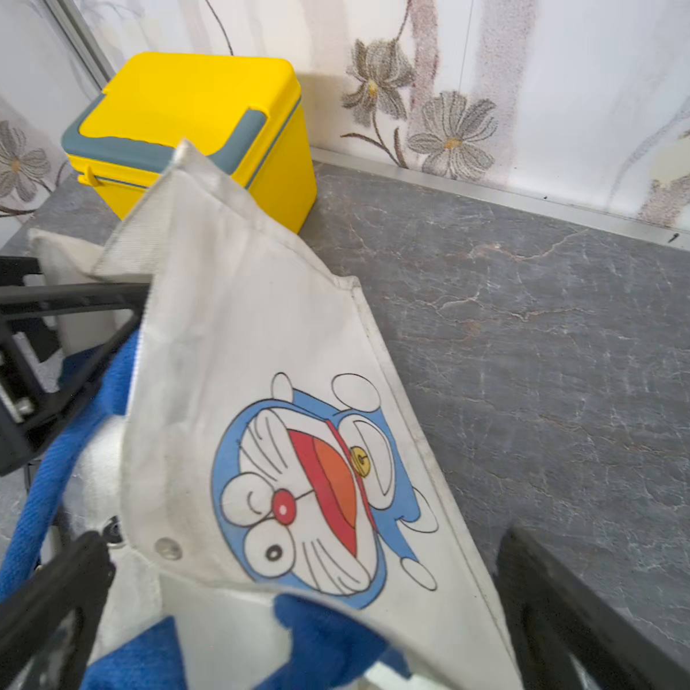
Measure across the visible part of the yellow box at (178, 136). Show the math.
Real span ≈ 24.4 cm
Edge pixels: (68, 127), (308, 147)
Span in pixels = √((308 − 68)² + (147 − 127)²) = 241 px
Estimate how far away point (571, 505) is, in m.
0.296
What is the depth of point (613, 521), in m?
0.287
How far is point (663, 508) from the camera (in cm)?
28.3
